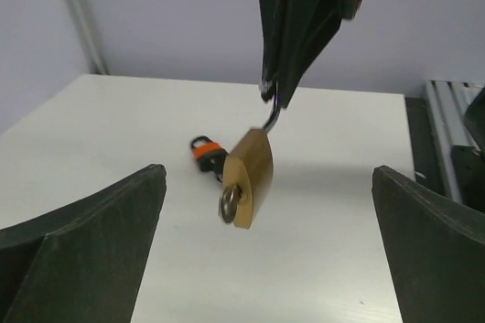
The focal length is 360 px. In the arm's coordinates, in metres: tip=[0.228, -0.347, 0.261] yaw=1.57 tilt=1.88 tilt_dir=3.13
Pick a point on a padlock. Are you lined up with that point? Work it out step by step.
Padlock: at (248, 170)
Going straight down, the gripper lands: below the image
Offset right in the image ≈ -0.012 m
Offset up in the image ≈ 0.033 m
Image right, in the arm's axes = (cos(yaw), sin(yaw)) = (cos(1.57), sin(1.57)) = (0.001, 1.000)
Image up, in the arm's axes = (-sin(yaw), cos(yaw)) = (-1.000, 0.001)
Move = offset right * image right + offset up * image up = -0.012 * (0.001, 1.000) + 0.033 * (-1.000, 0.001) = (-0.033, -0.012) m
New position = tip + move = (0.228, -0.347) + (-0.033, -0.012) = (0.195, -0.359) m
Distance to move = sqrt((-0.033)^2 + (-0.012)^2) = 0.035 m
Lined up (within 0.02 m)? 0.035 >= 0.02, so no
